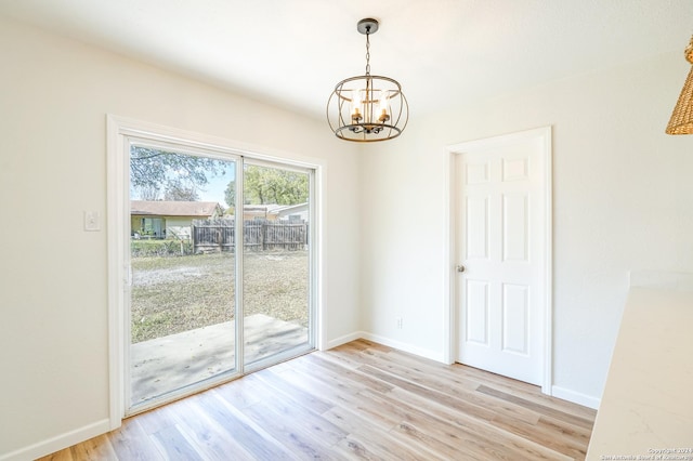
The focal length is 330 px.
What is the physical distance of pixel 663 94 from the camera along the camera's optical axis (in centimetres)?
220

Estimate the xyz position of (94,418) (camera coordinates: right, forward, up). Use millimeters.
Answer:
(-1654, 2141, -1234)

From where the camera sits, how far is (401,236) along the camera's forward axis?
3691 millimetres

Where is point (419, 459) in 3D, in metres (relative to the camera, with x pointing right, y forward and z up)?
(0.43, 1.94, -1.36)

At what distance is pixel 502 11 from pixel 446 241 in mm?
1995

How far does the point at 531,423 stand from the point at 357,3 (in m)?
2.88

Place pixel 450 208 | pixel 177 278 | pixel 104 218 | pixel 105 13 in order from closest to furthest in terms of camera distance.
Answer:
pixel 105 13
pixel 104 218
pixel 177 278
pixel 450 208

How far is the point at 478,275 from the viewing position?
3.19 m

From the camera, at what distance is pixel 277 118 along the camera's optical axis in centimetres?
320

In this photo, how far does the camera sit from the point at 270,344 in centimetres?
331

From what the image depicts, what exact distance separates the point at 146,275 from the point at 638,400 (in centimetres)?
280

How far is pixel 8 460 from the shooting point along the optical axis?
185 cm

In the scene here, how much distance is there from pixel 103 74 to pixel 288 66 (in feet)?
4.02

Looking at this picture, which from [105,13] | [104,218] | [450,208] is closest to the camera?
[105,13]

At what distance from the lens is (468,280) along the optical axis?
326 centimetres

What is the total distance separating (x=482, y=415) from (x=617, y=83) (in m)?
2.60

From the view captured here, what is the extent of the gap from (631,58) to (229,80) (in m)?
2.94

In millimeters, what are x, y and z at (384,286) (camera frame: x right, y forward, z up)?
(457, 3871, -662)

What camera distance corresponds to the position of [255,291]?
3.15 metres

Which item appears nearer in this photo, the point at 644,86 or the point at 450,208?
the point at 644,86

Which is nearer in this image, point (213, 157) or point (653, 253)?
point (653, 253)

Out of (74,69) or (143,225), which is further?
(143,225)

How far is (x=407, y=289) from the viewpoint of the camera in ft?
12.0
